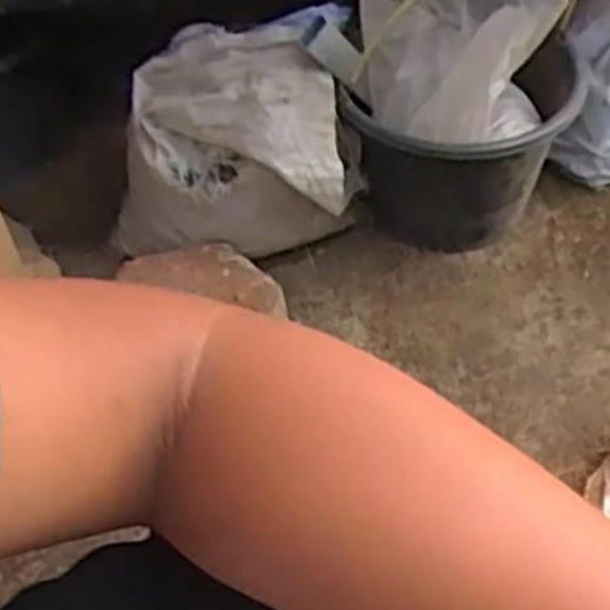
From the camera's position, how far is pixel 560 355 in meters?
1.065

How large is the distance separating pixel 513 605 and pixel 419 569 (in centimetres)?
3.2

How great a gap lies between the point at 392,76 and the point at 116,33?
299mm

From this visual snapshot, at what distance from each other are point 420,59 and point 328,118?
159 mm

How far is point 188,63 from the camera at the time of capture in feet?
3.368

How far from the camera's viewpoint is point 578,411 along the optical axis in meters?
1.024

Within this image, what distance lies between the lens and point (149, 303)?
0.337 meters

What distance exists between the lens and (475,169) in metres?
1.045

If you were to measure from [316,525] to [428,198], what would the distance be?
846 mm

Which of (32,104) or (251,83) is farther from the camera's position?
(32,104)

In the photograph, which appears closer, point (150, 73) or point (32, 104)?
point (150, 73)

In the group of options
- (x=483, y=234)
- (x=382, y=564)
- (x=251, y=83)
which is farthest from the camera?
(x=483, y=234)

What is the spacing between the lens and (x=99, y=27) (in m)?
1.024

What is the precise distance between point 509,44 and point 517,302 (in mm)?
319

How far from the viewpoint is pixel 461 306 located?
1133 millimetres

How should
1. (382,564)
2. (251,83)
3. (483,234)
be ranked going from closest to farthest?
(382,564)
(251,83)
(483,234)

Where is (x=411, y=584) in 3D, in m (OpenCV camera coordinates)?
(0.034, 0.089, 0.283)

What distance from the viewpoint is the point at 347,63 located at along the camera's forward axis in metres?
1.029

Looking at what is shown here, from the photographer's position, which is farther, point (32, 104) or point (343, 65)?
point (32, 104)

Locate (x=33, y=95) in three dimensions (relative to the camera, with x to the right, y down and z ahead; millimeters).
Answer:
(-315, -243, 1147)

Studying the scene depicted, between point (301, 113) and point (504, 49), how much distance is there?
225 millimetres

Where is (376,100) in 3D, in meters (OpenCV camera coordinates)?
(0.084, -0.232, 1.072)

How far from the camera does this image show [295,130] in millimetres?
1022
